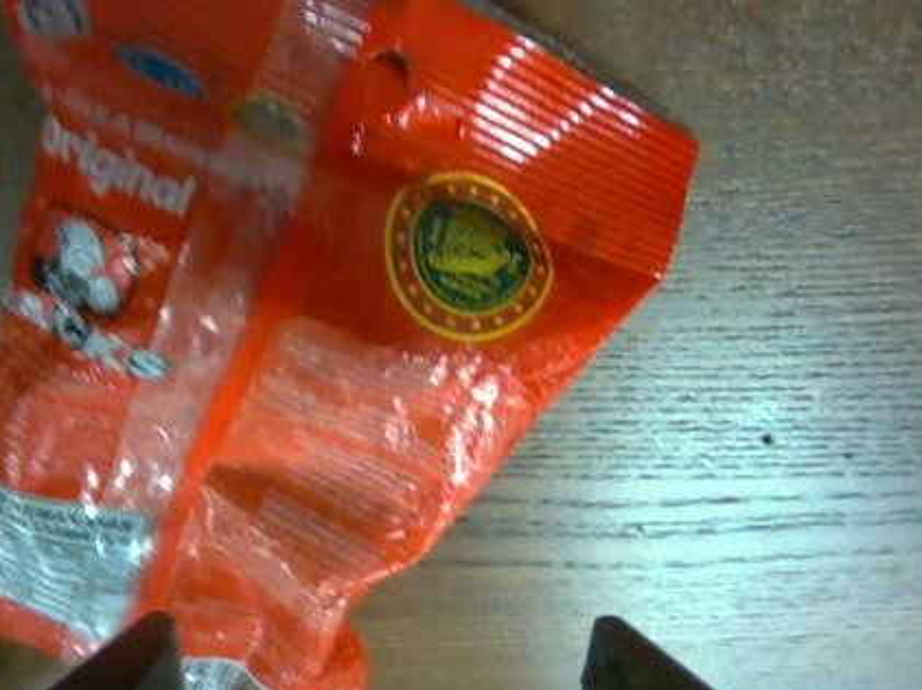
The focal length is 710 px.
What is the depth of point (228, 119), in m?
0.105
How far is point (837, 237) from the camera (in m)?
0.136
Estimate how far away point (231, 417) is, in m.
0.123
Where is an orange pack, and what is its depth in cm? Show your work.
Pixel: (349, 226)
Edges: (2, 313), (562, 390)
Size in pixels = √((562 − 2)² + (390 − 313)²) = 565 px
Real size ≈ 9.6 cm
Depth = focal length × real size / size in pixels = 710 × 9.6 / 565 = 12.1 cm
